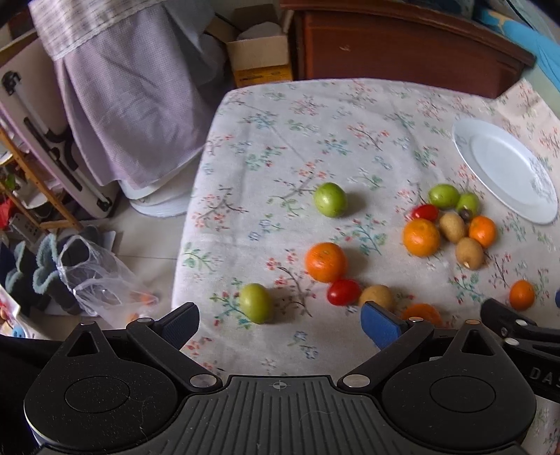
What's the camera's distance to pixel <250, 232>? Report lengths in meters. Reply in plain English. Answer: Roughly 0.236 meters.
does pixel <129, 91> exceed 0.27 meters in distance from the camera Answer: Yes.
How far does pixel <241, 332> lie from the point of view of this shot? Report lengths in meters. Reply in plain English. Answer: It's roughly 0.188 meters from the lens.
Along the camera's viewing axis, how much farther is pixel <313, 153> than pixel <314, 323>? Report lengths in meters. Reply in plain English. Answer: Around 0.100 meters, I think.
